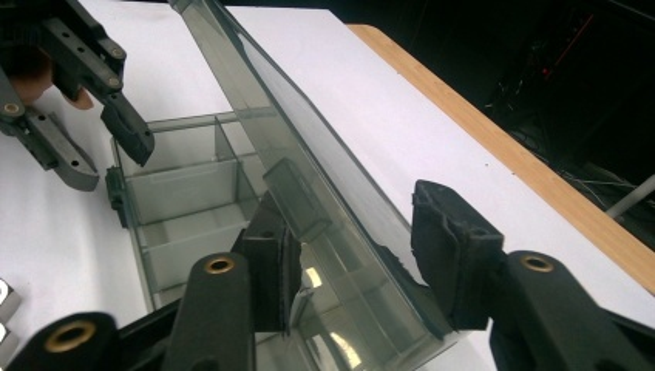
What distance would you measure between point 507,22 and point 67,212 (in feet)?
4.961

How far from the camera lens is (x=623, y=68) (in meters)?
1.255

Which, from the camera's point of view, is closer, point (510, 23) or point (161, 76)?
point (161, 76)

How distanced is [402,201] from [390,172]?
35 millimetres

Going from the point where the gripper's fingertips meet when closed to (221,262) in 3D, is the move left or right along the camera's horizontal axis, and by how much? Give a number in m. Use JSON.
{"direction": "left", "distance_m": 0.030}

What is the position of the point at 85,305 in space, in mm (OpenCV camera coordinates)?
(-126, 63, 174)

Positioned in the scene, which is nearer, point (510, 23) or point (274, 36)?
point (274, 36)

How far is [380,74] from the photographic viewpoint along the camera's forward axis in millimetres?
441

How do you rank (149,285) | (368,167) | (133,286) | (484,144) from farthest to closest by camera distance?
(484,144) > (368,167) > (133,286) > (149,285)

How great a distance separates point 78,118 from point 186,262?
0.173 meters

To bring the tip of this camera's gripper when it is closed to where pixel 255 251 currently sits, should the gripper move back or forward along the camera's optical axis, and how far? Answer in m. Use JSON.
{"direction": "back", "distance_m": 0.040}

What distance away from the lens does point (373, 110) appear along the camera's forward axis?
1.227ft

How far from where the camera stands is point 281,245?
7.4 centimetres

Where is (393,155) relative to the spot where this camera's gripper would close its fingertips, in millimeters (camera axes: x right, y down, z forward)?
(55, -36, 213)

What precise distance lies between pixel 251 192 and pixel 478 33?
1432 mm

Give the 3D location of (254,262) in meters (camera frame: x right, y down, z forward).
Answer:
(-0.016, 0.017, 0.073)

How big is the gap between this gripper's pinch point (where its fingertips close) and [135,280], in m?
0.147

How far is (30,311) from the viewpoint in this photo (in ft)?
0.546

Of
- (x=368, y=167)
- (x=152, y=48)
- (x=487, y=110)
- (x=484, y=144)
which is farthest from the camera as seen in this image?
(x=487, y=110)

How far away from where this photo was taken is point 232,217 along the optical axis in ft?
0.762

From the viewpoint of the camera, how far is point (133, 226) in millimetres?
166

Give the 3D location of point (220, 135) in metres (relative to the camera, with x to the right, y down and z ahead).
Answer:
(-0.077, -0.036, 0.243)

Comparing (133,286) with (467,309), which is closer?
(467,309)

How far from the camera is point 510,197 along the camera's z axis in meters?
0.320

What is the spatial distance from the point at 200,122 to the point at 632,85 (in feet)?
5.157

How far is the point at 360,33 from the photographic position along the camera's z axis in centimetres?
56.9

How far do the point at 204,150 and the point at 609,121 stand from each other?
1592mm
